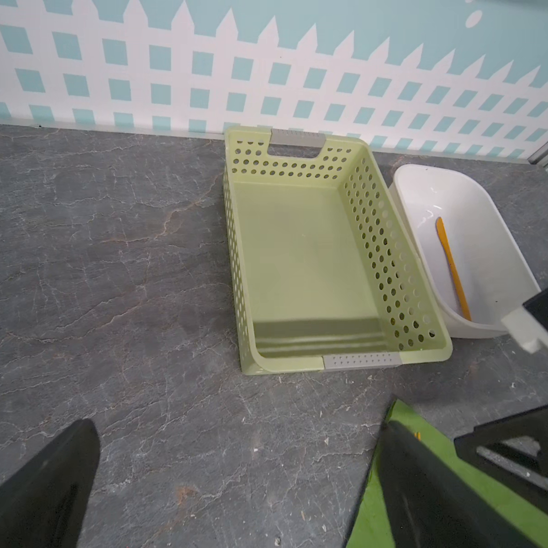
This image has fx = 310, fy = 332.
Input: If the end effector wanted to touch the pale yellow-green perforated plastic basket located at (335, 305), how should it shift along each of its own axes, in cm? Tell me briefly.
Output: You'd move 13.3cm to the right, 13.4cm down and 26.9cm forward.
